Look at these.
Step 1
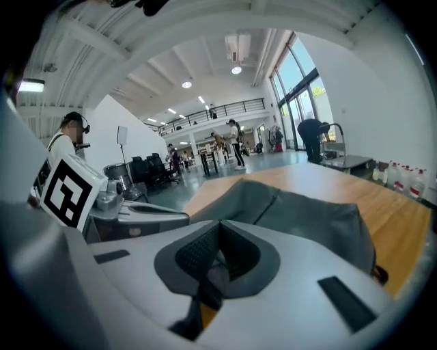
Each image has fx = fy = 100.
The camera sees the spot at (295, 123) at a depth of 381 cm.
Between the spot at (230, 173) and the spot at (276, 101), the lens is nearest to the spot at (230, 173).
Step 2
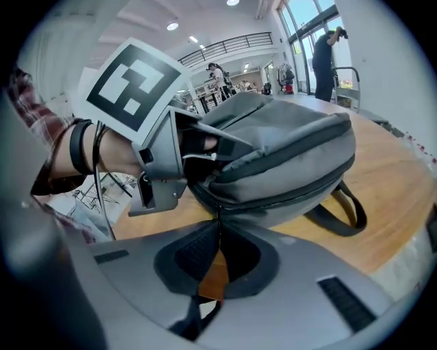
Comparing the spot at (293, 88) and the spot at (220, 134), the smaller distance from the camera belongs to the spot at (220, 134).
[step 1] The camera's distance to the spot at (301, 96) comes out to 284 cm.
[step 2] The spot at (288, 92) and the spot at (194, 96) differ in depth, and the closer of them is the spot at (288, 92).
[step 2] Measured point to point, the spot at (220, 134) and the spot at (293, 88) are 629 cm apart.
